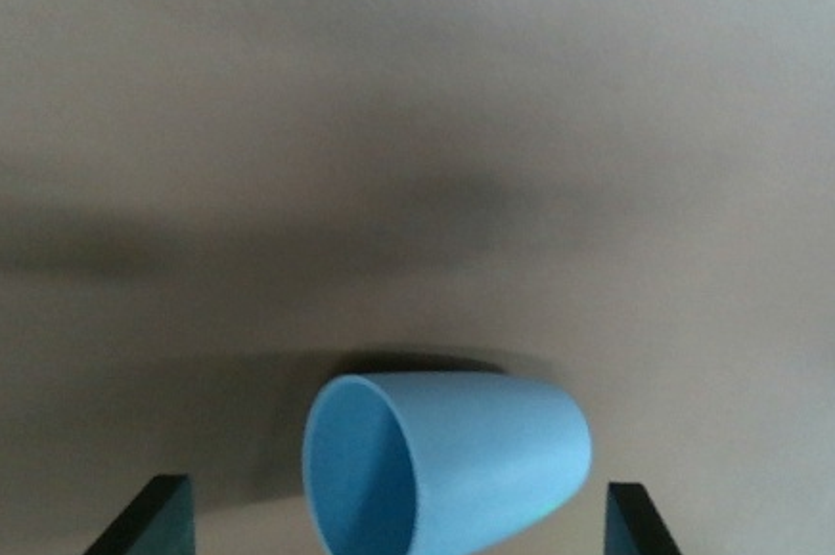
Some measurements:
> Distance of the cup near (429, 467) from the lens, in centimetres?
roughly 25.1 cm
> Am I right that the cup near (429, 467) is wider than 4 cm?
yes
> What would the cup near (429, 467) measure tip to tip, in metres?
roughly 0.119 m
